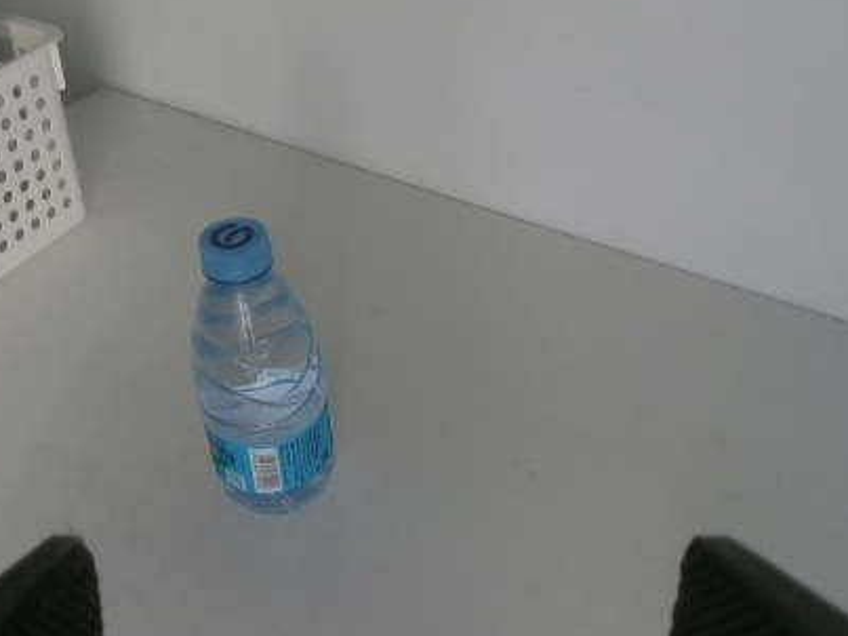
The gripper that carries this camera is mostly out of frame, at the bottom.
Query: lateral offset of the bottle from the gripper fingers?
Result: left: 4.1 centimetres
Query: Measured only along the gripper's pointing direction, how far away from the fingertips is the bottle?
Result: 30.2 centimetres
